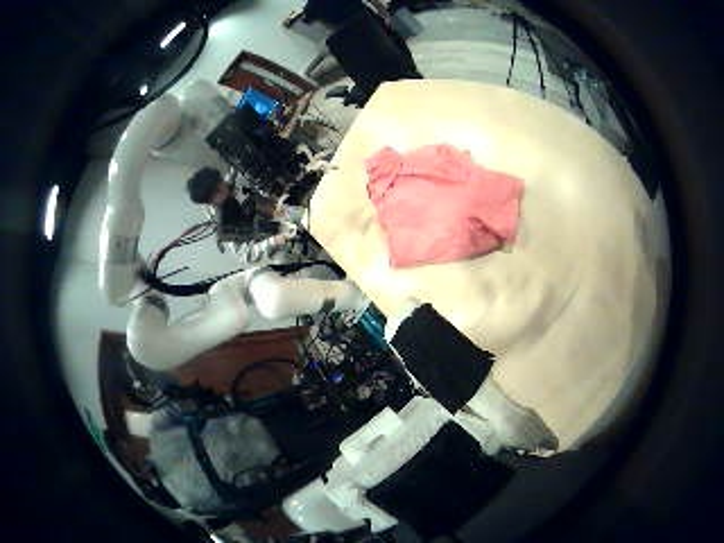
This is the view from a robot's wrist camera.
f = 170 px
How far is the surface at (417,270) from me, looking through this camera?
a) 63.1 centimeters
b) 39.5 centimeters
b
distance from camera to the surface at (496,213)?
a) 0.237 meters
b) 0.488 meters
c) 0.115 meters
a
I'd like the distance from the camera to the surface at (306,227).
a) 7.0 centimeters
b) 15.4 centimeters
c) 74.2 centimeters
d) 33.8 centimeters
c
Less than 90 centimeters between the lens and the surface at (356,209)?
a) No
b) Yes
b
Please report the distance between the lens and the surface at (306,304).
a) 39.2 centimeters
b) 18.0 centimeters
a
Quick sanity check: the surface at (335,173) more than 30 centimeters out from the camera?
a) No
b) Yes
b
